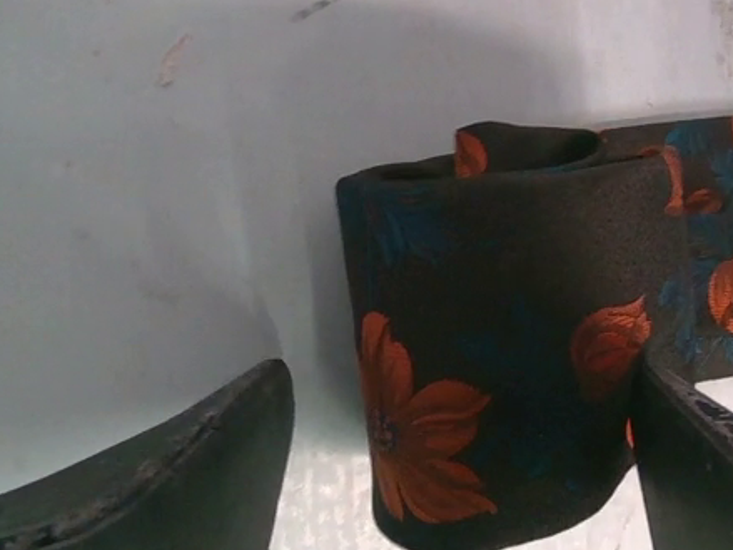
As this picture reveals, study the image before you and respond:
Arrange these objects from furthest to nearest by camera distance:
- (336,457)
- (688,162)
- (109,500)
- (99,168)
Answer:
(688,162)
(336,457)
(99,168)
(109,500)

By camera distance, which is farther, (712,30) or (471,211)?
(712,30)

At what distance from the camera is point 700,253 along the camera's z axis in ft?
0.619

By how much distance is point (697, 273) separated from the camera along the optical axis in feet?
0.616

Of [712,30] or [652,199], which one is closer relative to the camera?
[652,199]

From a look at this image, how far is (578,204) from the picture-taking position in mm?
115

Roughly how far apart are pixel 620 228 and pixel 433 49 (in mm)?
67

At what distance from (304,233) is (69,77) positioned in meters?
0.051

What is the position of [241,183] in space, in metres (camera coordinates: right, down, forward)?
(-0.024, -0.018, 0.149)

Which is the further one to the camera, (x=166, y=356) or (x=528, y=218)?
(x=166, y=356)

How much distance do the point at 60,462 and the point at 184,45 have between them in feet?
0.268

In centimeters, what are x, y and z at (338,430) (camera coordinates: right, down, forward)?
(-0.6, 3.5, 16.4)

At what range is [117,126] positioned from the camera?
139mm

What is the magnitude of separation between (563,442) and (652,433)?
0.055 feet

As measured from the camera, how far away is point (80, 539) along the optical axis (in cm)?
7.1

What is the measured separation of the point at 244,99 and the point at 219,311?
0.140 feet

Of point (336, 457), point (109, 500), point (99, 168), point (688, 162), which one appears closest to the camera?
point (109, 500)

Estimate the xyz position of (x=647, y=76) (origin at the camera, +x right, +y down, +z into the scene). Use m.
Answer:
(0.076, -0.054, 0.186)

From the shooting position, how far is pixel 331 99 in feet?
0.504

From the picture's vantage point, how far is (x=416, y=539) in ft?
0.397

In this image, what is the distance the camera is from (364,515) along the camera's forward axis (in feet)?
0.555

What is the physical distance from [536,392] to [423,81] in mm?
78

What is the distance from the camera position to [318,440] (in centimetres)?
16.2
